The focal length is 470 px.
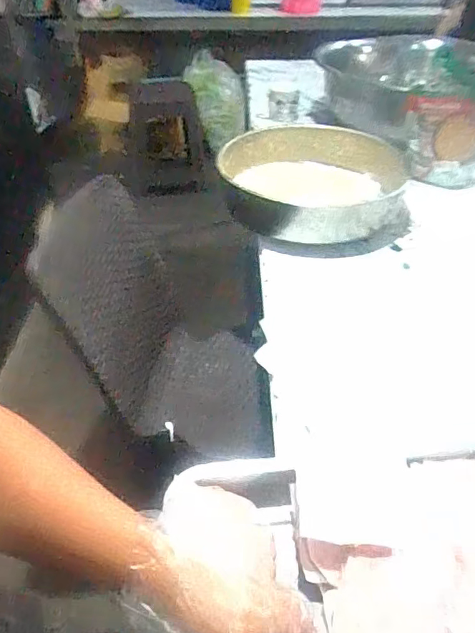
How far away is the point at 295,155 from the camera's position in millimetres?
1100

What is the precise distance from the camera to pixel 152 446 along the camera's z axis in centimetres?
88.2

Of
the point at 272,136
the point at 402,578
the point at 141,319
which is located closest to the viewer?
the point at 402,578

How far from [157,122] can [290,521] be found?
2.209 meters

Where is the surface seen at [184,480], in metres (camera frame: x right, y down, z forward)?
(-0.053, 0.163, 0.468)

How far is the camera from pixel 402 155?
3.594ft

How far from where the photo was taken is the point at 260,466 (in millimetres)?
484

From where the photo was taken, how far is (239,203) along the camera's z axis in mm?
829

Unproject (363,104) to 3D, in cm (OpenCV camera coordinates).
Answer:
(33.5, -56.4, 125.5)

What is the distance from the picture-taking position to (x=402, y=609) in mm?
383

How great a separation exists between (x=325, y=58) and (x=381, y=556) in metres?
1.634

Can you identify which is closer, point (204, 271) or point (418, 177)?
point (204, 271)

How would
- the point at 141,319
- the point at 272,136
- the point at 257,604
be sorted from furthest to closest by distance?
the point at 272,136 > the point at 141,319 > the point at 257,604

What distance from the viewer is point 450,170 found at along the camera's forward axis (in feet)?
3.455

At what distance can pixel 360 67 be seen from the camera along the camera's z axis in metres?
1.650

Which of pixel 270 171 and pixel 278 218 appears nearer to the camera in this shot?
pixel 278 218

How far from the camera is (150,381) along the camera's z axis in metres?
0.986

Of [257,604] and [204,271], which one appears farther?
[204,271]

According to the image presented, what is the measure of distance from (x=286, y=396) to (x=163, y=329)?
0.441m

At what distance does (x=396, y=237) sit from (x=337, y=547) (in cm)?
63.6

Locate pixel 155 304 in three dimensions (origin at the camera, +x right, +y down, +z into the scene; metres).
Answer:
(-0.167, -0.024, 0.966)

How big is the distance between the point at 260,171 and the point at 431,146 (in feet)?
1.288

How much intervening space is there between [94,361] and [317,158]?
0.702 metres
